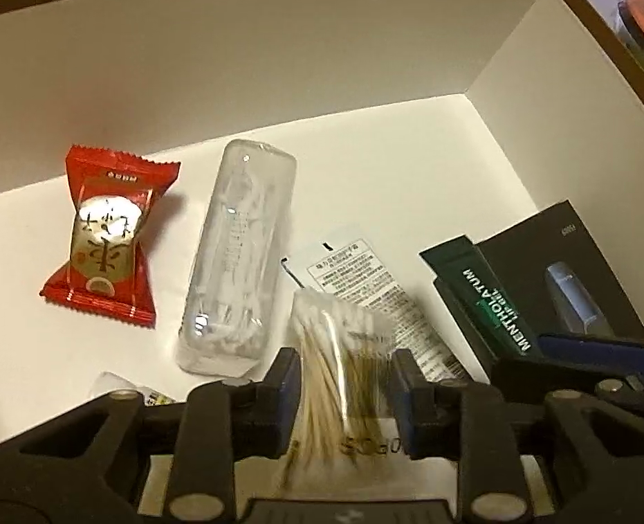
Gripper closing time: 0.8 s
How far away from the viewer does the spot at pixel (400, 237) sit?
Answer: about 10.7 inches
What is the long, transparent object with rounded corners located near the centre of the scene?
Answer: It is a clear plastic case holding small white items.
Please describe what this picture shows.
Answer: The picture shows a white-walled container holding a red wrapped packet, a clear plastic case, a bag of thin sticks, a printed label and dark boxes, with black gripper parts in the foreground.
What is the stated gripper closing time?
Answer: The stated gripper closing time is 0.8 s.
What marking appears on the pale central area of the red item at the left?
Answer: A simple drawn face
